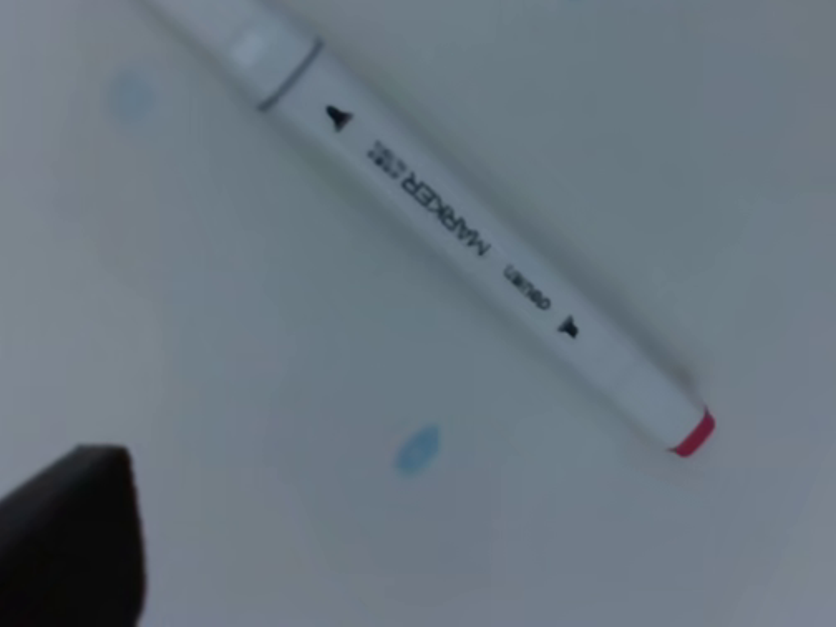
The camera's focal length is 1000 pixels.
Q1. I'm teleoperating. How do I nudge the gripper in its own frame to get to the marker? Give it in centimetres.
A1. 4.2 cm to the left; 3.6 cm up; 7.6 cm forward

